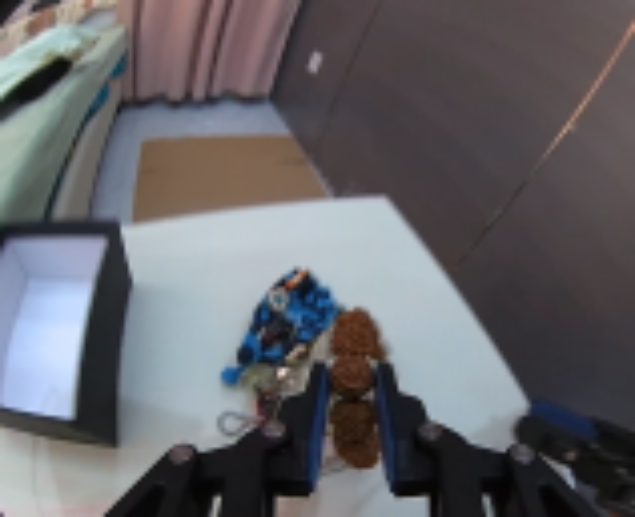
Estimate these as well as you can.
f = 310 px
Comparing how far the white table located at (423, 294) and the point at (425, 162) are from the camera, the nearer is the white table located at (423, 294).
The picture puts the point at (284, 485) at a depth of 5.7 cm.
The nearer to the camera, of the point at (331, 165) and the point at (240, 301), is the point at (240, 301).
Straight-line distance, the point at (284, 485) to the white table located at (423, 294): 22.4 cm.
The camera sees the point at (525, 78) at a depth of 42.6 cm.
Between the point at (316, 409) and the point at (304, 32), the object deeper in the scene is the point at (304, 32).
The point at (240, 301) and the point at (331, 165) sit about 96.2 cm from each other.
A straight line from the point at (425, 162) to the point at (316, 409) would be 73.8 cm long.
